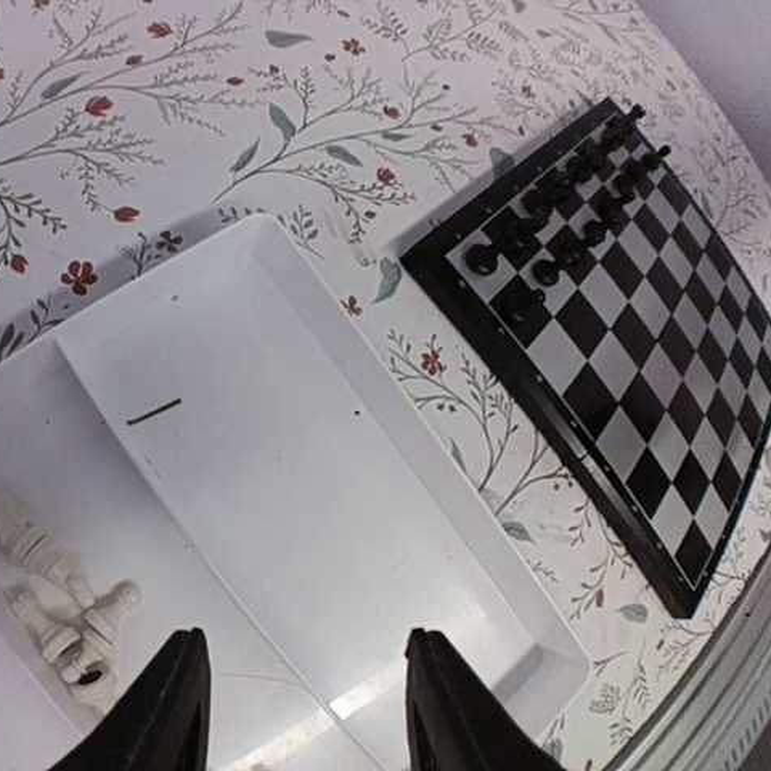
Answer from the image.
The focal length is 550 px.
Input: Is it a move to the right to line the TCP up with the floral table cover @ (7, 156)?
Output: No.
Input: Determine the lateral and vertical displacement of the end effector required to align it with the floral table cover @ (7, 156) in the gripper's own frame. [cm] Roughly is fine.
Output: left by 16 / up by 9
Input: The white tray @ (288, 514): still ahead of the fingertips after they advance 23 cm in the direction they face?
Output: No.
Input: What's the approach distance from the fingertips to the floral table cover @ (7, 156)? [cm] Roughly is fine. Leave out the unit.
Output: 20
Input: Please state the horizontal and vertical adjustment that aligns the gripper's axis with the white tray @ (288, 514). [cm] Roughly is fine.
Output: left by 1 / down by 7
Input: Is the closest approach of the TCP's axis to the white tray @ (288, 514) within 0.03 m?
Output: No.
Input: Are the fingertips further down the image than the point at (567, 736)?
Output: No.
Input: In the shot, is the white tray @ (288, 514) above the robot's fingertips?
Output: Yes.
